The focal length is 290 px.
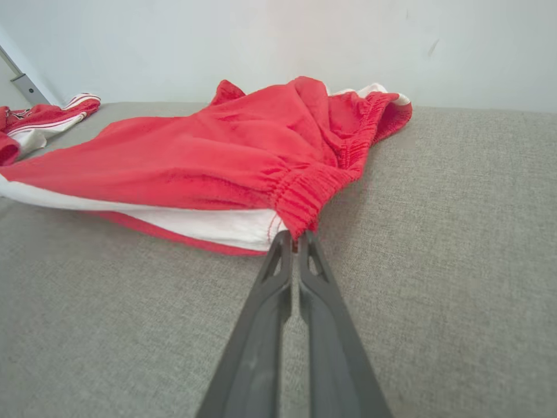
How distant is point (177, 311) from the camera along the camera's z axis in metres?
0.148

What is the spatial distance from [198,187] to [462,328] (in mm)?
134

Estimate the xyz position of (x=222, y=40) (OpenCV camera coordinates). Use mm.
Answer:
(-90, -272, 462)

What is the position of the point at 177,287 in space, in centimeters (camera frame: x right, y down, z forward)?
(-5.5, 4.2, 15.8)

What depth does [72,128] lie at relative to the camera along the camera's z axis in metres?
0.408

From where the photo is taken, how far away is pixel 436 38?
1.027ft

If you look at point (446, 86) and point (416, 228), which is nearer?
point (416, 228)

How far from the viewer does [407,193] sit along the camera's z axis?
0.537ft

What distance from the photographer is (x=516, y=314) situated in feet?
0.343

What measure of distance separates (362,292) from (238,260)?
6.9 cm

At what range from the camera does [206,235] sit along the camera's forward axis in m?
0.151

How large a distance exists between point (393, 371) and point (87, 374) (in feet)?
0.462

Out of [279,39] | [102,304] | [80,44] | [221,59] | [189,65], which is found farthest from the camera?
[80,44]

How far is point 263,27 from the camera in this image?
0.413 m

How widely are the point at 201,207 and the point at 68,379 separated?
4.11 inches

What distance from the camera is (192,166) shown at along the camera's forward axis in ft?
0.485

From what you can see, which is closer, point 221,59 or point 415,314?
point 415,314

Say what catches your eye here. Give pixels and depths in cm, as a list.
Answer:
- pale wall [339, 40]: 37.1 cm
- gathered elastic waistband [304, 198]: 12.1 cm
